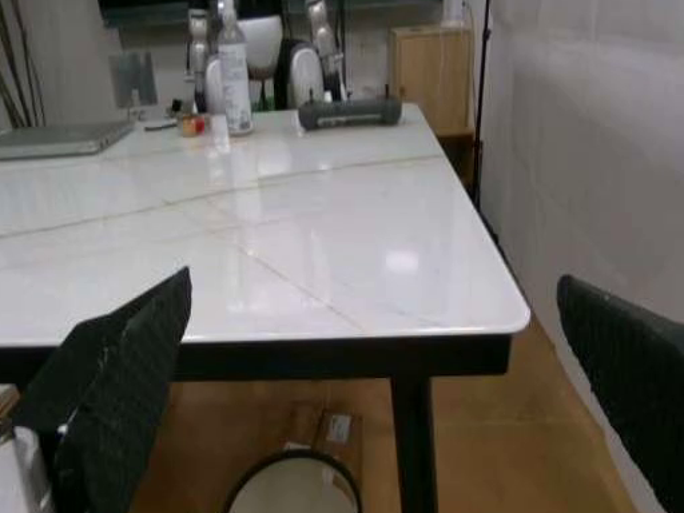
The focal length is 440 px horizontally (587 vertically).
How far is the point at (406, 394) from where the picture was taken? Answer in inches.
About 18.6 in
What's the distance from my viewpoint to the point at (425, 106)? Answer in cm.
About 241.3 cm
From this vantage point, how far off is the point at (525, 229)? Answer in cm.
About 183.0 cm
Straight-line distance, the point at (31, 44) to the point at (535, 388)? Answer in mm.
About 3197 mm
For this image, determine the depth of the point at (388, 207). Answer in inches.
About 22.9 in
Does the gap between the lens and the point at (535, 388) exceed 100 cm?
Yes
